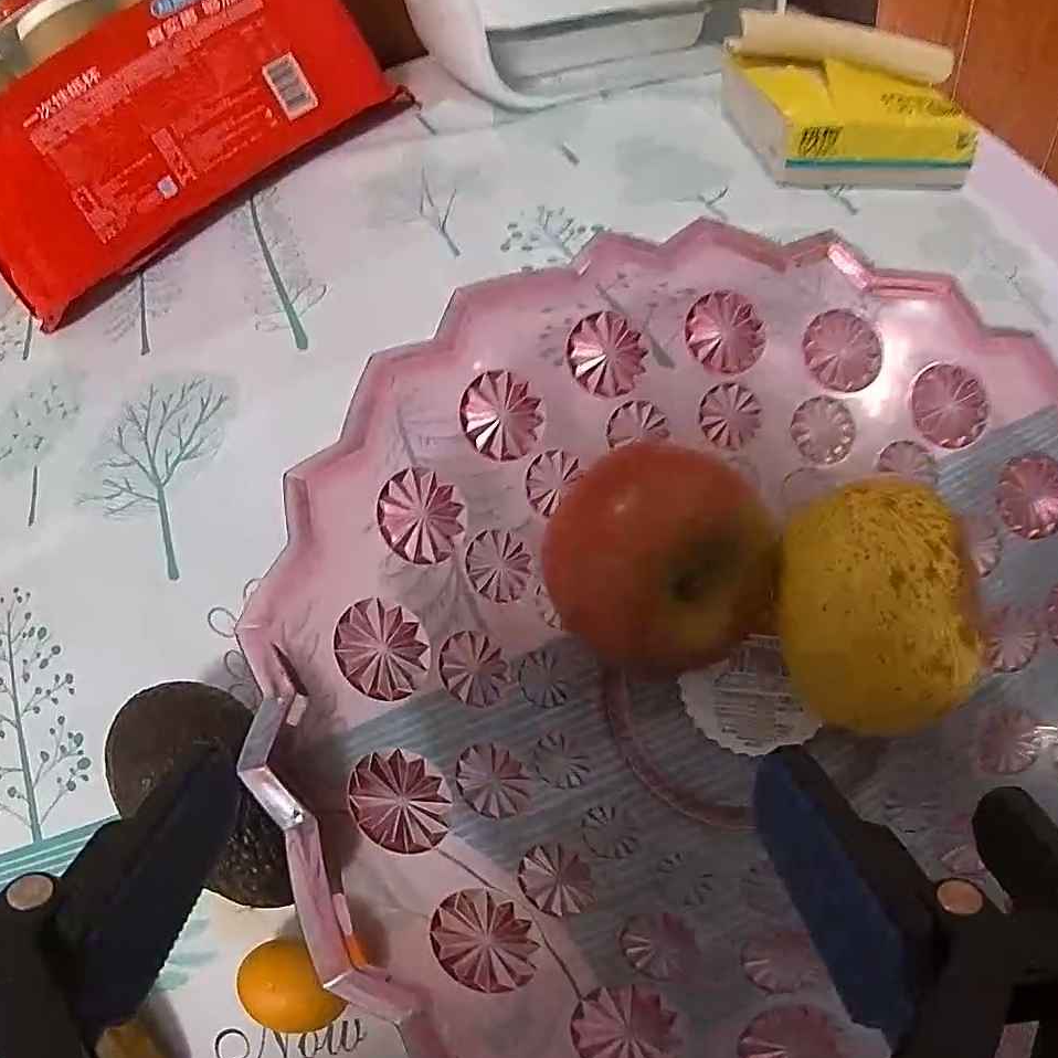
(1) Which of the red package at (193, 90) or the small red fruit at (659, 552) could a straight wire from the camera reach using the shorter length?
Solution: The small red fruit.
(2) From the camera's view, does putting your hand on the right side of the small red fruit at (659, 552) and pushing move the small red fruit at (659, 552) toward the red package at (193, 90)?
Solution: Yes.
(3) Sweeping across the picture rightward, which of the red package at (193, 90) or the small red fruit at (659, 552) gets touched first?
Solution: The red package.
